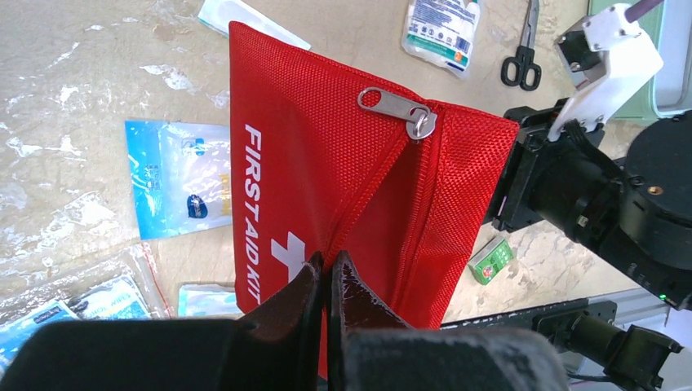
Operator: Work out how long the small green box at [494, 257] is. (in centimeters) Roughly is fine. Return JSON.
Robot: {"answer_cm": 6}
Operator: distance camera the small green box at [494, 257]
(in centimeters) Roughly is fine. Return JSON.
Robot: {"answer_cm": 44}
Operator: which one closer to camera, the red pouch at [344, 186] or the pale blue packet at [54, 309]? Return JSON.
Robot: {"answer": "red pouch"}
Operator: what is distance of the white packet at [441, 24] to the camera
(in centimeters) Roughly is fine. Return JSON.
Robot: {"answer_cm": 35}
